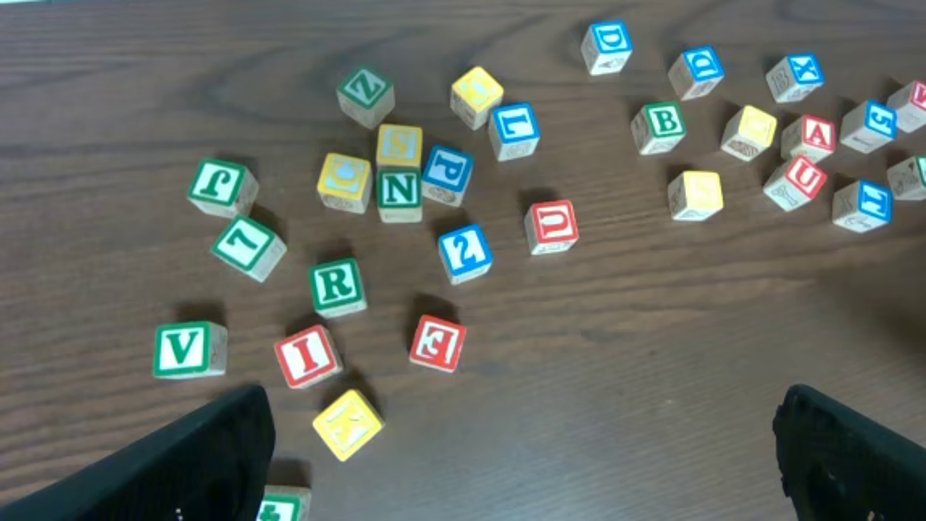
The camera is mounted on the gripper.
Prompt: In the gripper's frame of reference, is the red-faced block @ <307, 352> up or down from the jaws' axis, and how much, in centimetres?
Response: 13.5 centimetres down.

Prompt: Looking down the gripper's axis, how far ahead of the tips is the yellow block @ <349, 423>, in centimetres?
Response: Roughly 15.9 centimetres.

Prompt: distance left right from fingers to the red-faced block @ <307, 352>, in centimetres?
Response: 13.0 centimetres to the left.

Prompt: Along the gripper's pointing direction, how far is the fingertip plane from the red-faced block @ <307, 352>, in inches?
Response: Roughly 7.2 inches.

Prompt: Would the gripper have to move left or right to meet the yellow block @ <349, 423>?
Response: Left.

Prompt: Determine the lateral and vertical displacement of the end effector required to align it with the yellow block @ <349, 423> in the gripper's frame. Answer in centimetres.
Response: 10.2 centimetres to the left, then 16.8 centimetres down.

